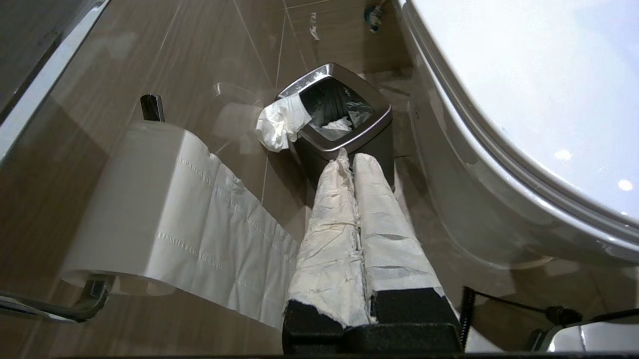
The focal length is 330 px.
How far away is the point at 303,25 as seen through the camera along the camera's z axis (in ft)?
3.20

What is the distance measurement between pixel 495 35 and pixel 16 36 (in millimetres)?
487

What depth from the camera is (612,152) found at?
0.31 metres

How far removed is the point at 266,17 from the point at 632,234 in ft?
2.42

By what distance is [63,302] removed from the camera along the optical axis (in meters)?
0.22

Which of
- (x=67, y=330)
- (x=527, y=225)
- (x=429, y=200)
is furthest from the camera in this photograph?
(x=429, y=200)

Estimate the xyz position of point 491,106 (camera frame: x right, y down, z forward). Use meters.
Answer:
(0.201, -0.089, 0.371)

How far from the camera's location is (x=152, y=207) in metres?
0.19

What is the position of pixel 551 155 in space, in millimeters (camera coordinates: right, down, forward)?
(239, -28, 325)

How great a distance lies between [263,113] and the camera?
0.64 m

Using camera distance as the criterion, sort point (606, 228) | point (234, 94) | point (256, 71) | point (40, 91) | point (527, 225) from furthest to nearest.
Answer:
point (256, 71) → point (234, 94) → point (527, 225) → point (606, 228) → point (40, 91)

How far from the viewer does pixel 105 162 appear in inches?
10.39

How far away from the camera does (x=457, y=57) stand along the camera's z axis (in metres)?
0.42

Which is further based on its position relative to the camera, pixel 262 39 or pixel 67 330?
pixel 262 39

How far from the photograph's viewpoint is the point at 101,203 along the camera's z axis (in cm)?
18.8

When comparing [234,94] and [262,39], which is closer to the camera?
[234,94]

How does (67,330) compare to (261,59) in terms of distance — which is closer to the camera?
(67,330)

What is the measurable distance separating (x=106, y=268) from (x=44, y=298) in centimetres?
8.4

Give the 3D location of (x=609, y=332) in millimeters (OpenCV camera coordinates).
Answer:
(376, 193, 409)

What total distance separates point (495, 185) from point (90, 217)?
1.306 feet

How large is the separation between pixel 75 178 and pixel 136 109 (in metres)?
0.09

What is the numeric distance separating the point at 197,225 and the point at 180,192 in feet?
0.09

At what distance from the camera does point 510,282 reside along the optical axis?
0.68 metres
